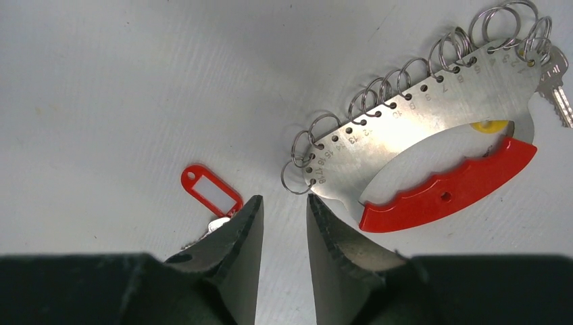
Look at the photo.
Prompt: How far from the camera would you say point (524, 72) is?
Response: 17.1cm, roughly.

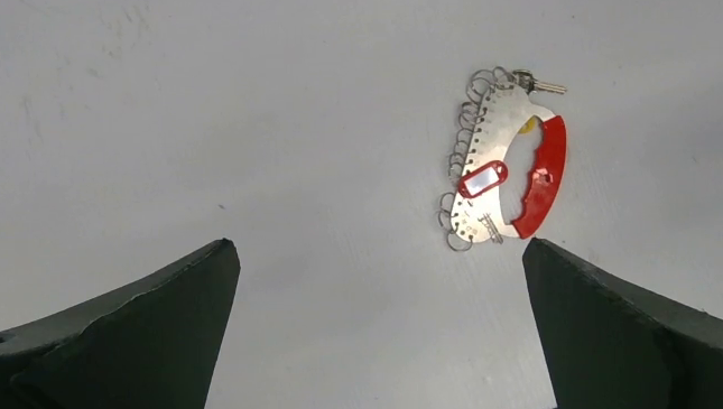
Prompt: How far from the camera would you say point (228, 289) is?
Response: 14.1cm, roughly.

